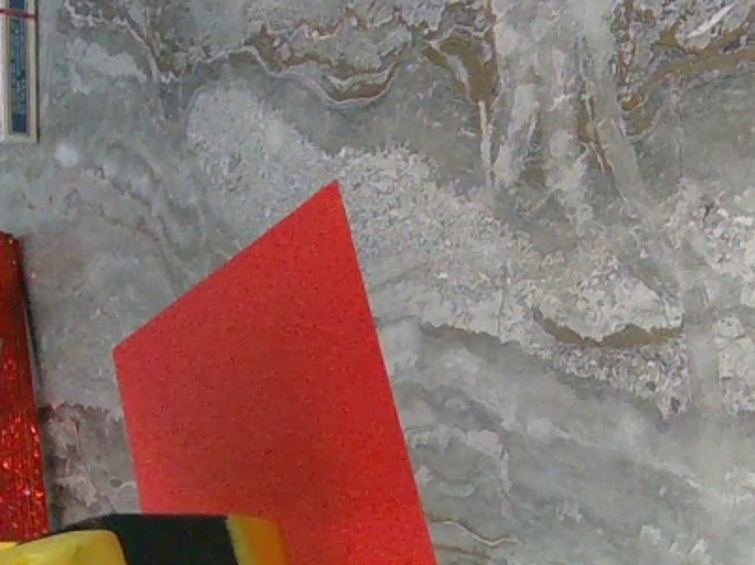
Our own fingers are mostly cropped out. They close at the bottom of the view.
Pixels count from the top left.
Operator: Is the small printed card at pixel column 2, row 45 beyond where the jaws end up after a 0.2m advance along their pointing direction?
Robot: Yes.
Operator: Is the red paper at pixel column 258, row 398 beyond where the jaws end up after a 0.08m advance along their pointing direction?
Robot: Yes.
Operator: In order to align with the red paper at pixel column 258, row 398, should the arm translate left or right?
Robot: Pretty sure it's left.
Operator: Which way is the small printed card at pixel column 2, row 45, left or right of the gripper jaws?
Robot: Looks like left.
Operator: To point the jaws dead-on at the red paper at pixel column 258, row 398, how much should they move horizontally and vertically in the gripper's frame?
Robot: Go 0.081m left and 0.079m down.
